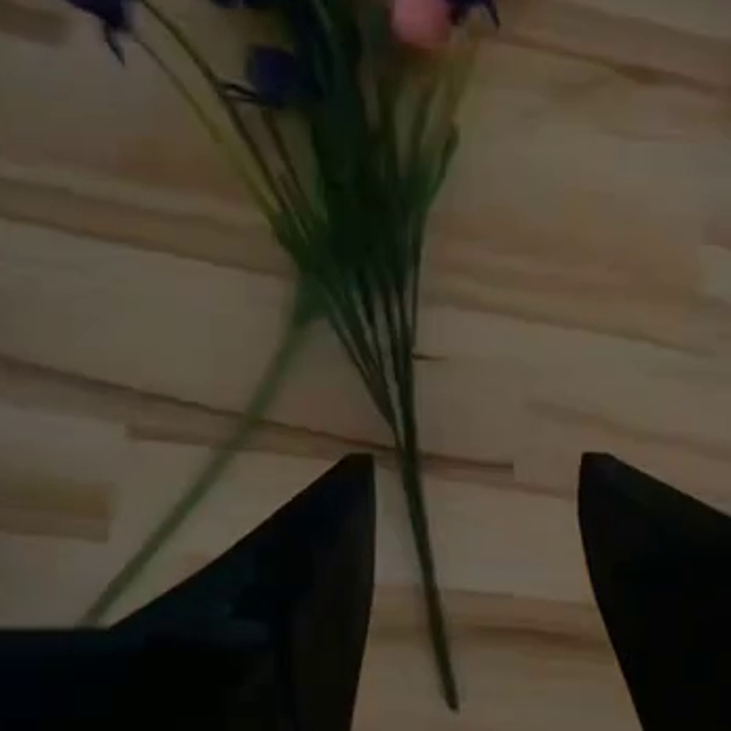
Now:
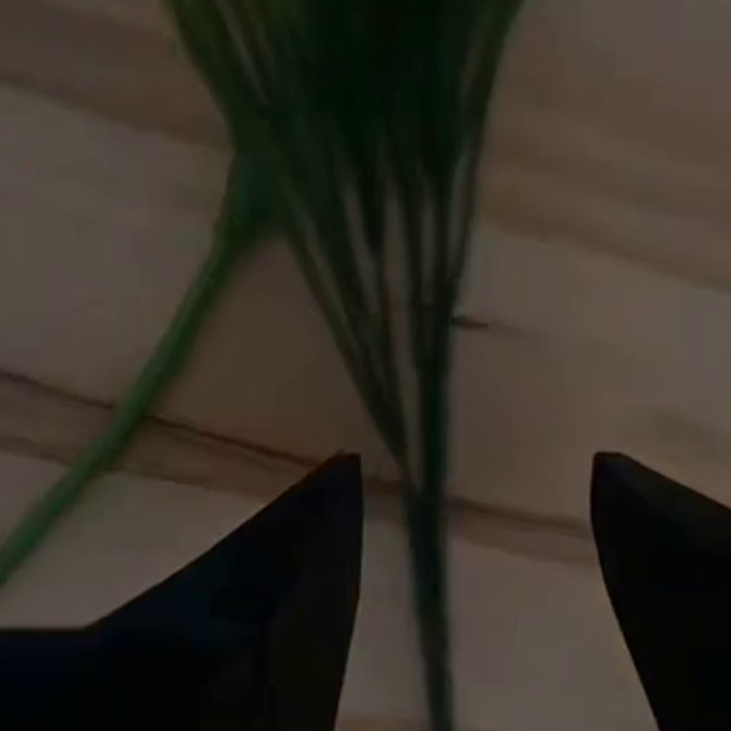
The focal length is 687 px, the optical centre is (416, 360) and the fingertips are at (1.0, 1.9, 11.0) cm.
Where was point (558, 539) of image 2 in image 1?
[495, 475]
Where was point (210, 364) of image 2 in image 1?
[290, 389]
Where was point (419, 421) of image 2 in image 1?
[401, 412]
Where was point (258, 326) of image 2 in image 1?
[315, 367]
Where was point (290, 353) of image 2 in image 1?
[332, 380]
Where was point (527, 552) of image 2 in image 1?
[471, 482]
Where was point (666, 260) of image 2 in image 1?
[533, 314]
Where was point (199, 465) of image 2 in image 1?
[290, 444]
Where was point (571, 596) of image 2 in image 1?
[502, 505]
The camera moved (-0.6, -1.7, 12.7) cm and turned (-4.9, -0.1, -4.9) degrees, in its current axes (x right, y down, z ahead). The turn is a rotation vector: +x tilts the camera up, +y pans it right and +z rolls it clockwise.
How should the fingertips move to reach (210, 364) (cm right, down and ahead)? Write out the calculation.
Match in image 1: (290, 389)
Lens distortion: small
Corrected for the turn = (290, 389) rotated by (4.9, 0.1, 4.9) degrees = (292, 319)
Shift in x = 292 − 210 = 82 px
Pixels from centre = 292 − 416 = -124 px
Depth = (focal length × move right − pixels from centre × move ahead) ÷ shift = (687 × (-0.6) − (-124) × 12.7) ÷ 82 = (-412.2 − (-1574.8)) ÷ 82 = 1162.6 ÷ 82 = 14.2 cm
Right of the camera = (x − centre x) × depth ÷ focal length = (210 − 416) × 14.2 ÷ 687 = -4.3 cm
Down from the camera = (y − centre y) × depth ÷ focal length = (364 − 360) × 14.2 ÷ 687 = 0.1 cm
Offset = (right, down, depth) − fingertips = (-4.3, 0.1, 14.2) − (1.0, 1.9, 11.0) = (-5.3, -1.8, 3.2) cm
Between the fingers? no
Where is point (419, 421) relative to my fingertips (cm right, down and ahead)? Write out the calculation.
Match in image 1: (401, 412)
Lens distortion: small
Corrected for the turn = (401, 412) rotated by (4.9, 0.1, 4.9) degrees = (400, 352)
Shift in y = 352 − 421 = -69 px
Pixels from centre = 352 − 360 = -8 px
Depth = (focal length × move down − pixels from centre × move ahead) ÷ shift = (687 × (-1.7) − (-8) × 12.7) ÷ (-69) = (-1167.9 − (-101.6)) ÷ (-69) = -1066.3 ÷ (-69) = 15.5 cm
Right of the camera = (x − centre x) × depth ÷ focal length = (419 − 416) × 15.5 ÷ 687 = 0.1 cm
Down from the camera = (y − centre y) × depth ÷ focal length = (421 − 360) × 15.5 ÷ 687 = 1.4 cm
Offset = (right, down, depth) − fingertips = (0.1, 1.4, 15.5) − (1.0, 1.9, 11.0) = (-0.9, -0.5, 4.5) cm
Between the fingers? no
